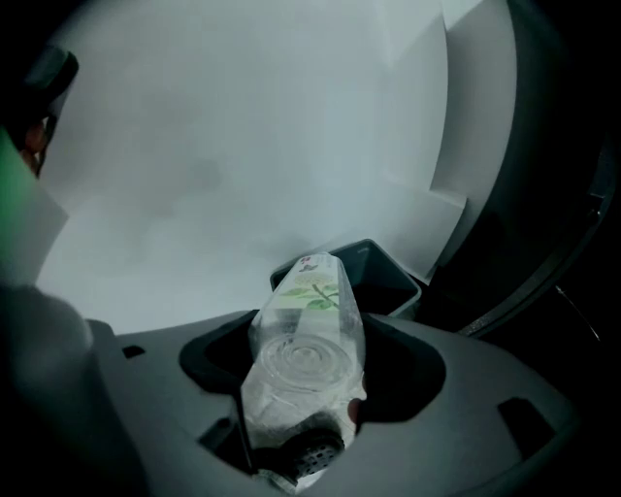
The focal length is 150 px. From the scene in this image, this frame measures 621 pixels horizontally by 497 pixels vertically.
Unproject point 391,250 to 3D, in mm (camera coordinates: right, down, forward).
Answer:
(302, 27, 510)

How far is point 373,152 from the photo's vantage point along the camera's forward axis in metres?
0.335

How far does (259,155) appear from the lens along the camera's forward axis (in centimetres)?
18.9

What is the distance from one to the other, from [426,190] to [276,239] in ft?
1.331

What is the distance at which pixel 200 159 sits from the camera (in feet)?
0.467

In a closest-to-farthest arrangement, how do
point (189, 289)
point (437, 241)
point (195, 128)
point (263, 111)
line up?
point (195, 128) → point (263, 111) → point (189, 289) → point (437, 241)

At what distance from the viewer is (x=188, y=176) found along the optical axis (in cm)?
14.2

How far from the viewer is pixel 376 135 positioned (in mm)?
311

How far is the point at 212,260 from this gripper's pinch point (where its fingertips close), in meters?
0.193

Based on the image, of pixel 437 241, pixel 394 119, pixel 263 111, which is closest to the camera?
pixel 263 111

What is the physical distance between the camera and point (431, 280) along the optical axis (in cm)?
45.4

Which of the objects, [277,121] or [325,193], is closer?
[277,121]

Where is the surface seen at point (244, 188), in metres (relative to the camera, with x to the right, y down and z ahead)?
(-0.101, -0.083, 0.201)

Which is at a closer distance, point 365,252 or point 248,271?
point 248,271

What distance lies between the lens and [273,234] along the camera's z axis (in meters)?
0.275

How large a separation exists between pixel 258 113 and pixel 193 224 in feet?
0.589

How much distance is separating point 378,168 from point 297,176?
0.281m

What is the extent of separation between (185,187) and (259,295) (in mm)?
270

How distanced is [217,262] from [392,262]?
1.118ft

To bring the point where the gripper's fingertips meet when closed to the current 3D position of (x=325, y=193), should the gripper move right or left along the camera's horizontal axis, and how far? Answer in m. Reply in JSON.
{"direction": "right", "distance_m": 0.038}

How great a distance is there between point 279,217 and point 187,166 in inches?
6.65

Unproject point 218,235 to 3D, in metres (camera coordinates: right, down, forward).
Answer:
(-0.144, -0.013, 0.206)

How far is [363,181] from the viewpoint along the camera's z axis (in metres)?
0.366

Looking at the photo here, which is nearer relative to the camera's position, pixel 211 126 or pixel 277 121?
pixel 211 126

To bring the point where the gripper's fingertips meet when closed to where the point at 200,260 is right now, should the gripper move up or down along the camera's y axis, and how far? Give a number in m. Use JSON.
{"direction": "up", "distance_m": 0.026}

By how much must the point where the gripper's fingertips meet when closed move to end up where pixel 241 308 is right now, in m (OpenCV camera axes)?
(-0.160, 0.100, 0.205)

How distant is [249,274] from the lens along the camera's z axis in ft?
0.920
